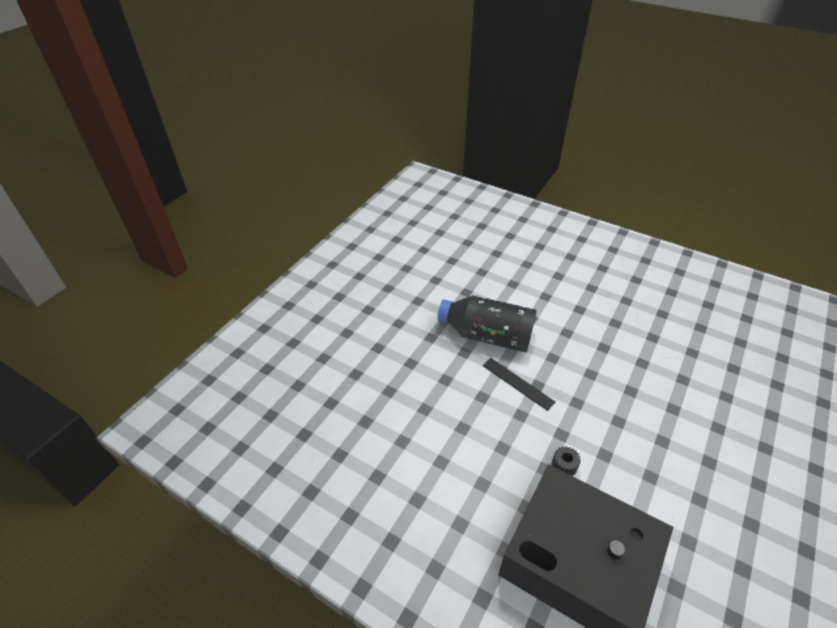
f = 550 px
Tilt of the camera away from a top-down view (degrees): 44
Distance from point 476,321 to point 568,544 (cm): 28.7
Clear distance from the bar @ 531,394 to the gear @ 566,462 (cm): 5.8
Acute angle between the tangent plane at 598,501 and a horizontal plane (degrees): 0
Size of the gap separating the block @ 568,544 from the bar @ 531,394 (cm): 9.9
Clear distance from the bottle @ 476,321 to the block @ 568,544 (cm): 17.2
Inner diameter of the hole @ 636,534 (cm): 1.2
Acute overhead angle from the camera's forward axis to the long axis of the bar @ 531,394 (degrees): 46
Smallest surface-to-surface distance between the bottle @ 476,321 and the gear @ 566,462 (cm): 13.5
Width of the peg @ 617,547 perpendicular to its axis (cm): 1.3
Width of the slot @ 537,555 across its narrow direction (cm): 1.7
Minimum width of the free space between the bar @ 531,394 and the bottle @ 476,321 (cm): 1.7
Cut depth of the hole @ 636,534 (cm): 0.6
